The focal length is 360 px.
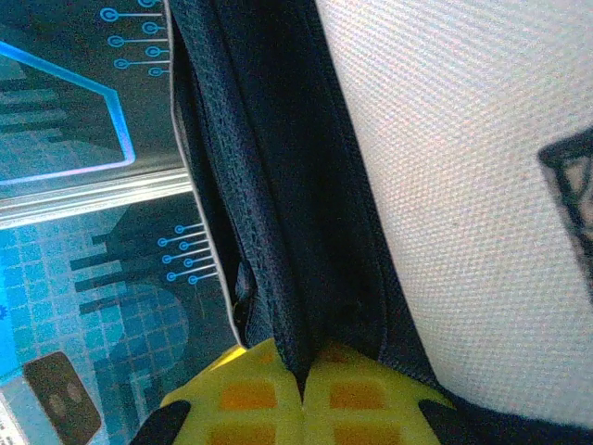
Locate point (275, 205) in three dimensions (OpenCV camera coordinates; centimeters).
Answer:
(-0.5, -0.4, 7.5)

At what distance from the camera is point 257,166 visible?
0.07 meters

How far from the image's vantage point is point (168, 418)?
0.06 metres

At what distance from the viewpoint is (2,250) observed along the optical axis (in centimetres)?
65.7

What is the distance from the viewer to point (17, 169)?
1.923ft

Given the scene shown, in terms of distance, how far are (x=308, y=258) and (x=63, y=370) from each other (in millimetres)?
163

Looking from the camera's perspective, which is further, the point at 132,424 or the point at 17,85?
the point at 132,424

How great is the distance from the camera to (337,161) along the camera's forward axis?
8.2 cm

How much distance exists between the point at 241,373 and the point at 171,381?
70.4 cm

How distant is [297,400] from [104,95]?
54.3 cm

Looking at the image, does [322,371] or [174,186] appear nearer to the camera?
[322,371]

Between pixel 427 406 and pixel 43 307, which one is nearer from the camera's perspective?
pixel 427 406

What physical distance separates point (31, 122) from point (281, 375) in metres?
0.59

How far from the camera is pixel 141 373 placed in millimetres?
673

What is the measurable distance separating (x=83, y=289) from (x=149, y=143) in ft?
1.00

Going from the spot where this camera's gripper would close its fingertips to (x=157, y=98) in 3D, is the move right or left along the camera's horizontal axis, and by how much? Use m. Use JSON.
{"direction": "left", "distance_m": 0.209}

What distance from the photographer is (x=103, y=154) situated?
0.63 m

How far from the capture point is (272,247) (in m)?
0.07

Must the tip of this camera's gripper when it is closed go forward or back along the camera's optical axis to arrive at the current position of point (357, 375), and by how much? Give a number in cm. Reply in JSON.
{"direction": "back", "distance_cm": 2.1}

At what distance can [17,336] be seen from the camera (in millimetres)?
631

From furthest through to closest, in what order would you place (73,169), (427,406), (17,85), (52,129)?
(73,169) > (52,129) > (17,85) > (427,406)

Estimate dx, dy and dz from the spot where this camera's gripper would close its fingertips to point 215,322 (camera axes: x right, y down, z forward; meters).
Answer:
(-0.169, 0.160, 0.642)

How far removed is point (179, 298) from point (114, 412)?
0.23 m

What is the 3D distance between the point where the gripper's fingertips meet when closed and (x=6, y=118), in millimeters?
571

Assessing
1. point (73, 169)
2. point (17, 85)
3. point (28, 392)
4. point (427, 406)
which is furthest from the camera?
point (73, 169)

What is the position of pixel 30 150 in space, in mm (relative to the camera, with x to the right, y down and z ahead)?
(-411, -116, 551)

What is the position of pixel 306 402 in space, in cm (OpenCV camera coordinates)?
(0.1, 3.1, 6.3)
